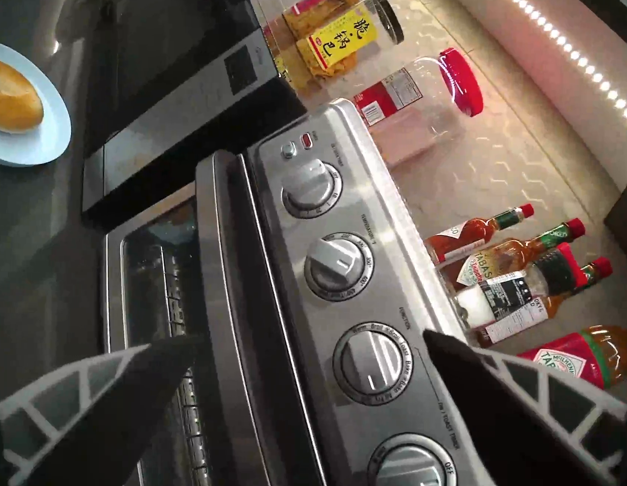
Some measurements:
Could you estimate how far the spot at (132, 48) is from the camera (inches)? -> It's roughly 19.5 in from the lens.
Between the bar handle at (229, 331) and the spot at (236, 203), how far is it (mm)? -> Around 116 mm.
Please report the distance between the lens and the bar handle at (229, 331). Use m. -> About 0.215 m.
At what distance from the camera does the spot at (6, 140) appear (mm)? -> That's 355 mm.
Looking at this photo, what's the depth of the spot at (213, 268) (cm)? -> It's roughly 23.8 cm from the lens.
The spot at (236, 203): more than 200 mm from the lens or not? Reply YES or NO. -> YES.
